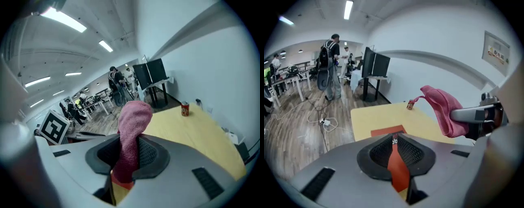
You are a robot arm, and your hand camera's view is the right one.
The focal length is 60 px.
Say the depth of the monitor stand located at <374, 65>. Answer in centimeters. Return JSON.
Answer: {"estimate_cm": 113.9}
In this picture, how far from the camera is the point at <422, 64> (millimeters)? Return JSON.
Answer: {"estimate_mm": 1027}
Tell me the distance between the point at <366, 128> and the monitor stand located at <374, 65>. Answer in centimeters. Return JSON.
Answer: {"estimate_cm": 128.4}
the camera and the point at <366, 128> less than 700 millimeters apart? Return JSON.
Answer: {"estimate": true}
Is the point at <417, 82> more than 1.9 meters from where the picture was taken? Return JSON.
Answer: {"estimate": false}
